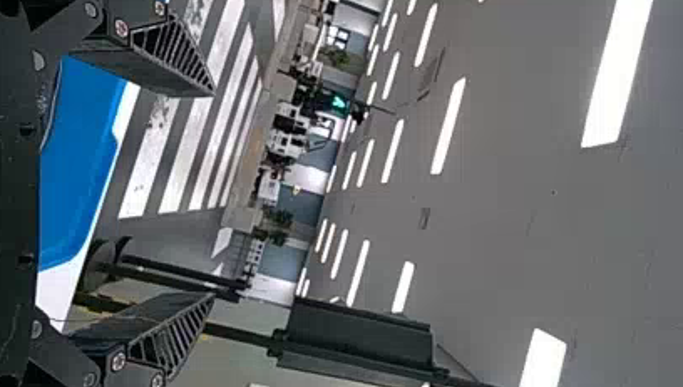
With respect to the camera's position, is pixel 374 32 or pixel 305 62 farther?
pixel 374 32

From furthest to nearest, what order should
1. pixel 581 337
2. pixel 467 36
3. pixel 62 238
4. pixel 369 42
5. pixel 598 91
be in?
pixel 369 42 → pixel 467 36 → pixel 598 91 → pixel 581 337 → pixel 62 238

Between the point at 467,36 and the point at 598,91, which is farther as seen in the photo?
the point at 467,36

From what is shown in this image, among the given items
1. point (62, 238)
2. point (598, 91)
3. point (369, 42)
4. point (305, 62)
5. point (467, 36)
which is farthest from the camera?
point (369, 42)

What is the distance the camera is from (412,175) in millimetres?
5350

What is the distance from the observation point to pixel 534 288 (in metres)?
2.315

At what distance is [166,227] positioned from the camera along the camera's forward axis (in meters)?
3.307

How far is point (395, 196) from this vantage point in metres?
5.808

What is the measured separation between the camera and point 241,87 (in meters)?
4.702

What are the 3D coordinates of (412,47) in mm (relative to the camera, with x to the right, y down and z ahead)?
(1503, -3083, 7631)

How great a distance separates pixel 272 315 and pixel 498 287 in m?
1.703

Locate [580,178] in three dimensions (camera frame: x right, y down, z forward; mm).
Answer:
(1474, -93, 2213)

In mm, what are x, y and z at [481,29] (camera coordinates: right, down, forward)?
(1735, -2040, 4463)

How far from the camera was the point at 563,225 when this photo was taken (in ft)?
7.323

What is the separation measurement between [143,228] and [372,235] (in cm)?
420.2

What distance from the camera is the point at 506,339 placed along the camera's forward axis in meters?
2.425

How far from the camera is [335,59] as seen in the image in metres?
10.994

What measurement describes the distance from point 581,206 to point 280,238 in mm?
9685

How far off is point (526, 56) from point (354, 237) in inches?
194.12

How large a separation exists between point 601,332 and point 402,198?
3.710 meters

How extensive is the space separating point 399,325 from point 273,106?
6350 mm

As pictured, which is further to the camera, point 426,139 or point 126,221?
point 426,139

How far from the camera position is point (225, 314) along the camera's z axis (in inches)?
96.62
